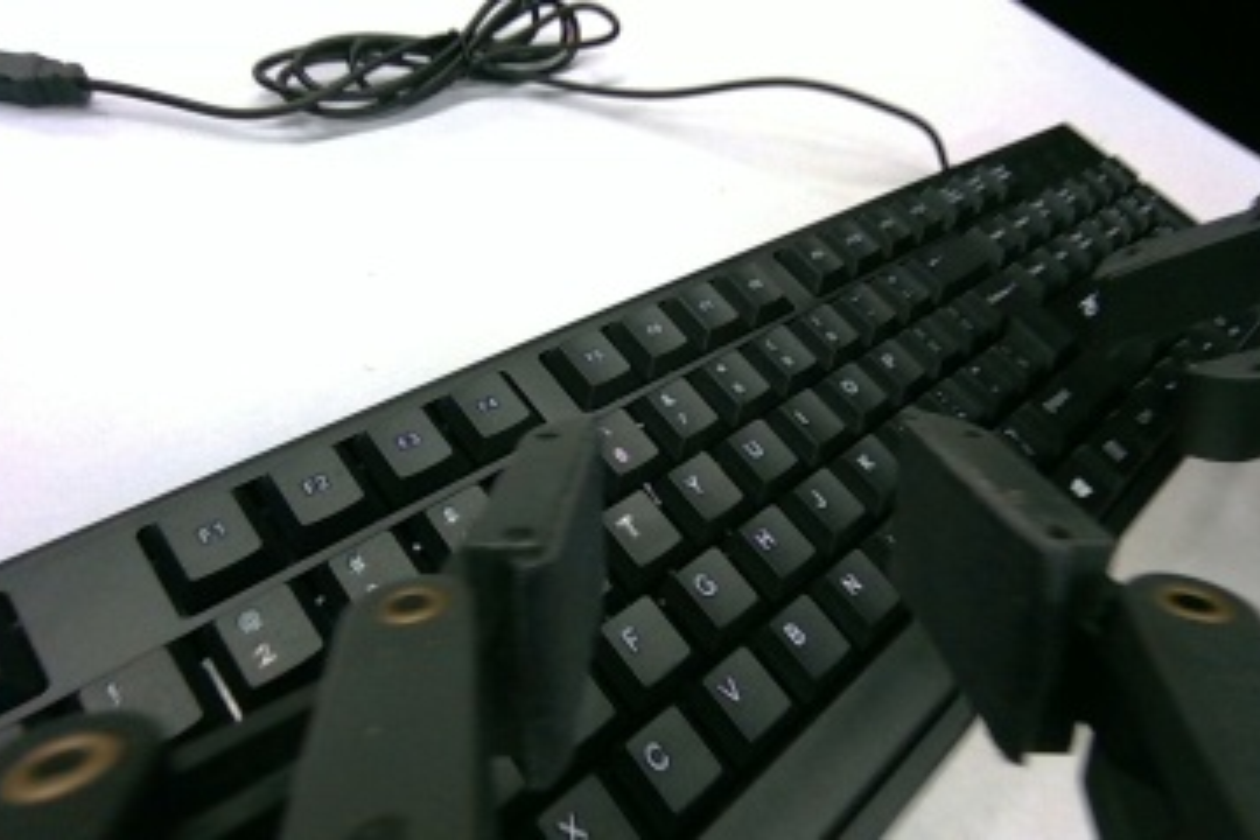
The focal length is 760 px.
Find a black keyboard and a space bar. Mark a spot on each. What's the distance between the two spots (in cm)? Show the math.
Black keyboard: pixel (775, 715), depth ≈ 14.3 cm
Space bar: pixel (799, 799), depth ≈ 13.7 cm
Gap across the image ≈ 1.3 cm
Depth gap = 14.3 − 13.7 = 0.6 cm
Total distance = √(gap across the image² + depth gap²) = √(1.3² + 0.6²) = 1.4 cm
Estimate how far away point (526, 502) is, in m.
0.081
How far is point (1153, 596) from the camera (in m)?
0.067
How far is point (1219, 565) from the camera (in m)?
0.231
